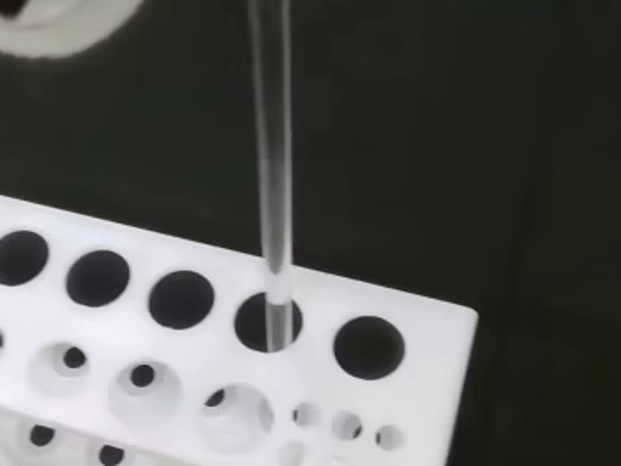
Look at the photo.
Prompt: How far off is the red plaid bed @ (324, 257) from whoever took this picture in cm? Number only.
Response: No red plaid bed visible

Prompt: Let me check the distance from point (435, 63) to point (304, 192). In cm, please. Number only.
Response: 9.2

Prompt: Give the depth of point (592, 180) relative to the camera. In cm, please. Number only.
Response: 46.7

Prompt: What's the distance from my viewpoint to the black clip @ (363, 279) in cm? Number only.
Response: No black clip in view

